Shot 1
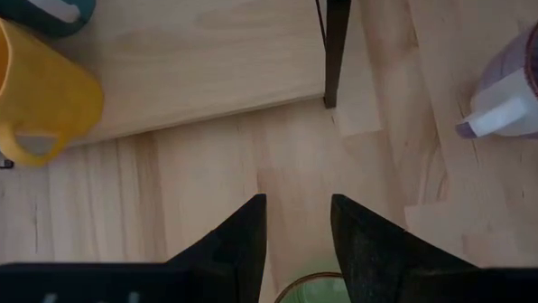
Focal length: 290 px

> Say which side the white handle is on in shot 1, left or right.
right
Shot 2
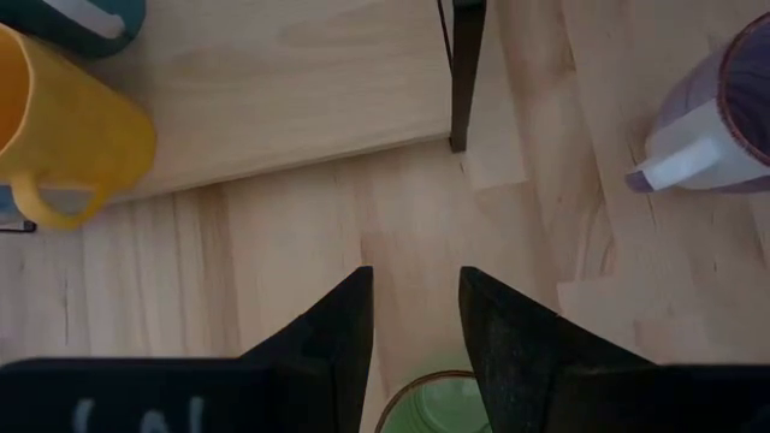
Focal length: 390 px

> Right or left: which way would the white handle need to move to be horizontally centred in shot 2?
left
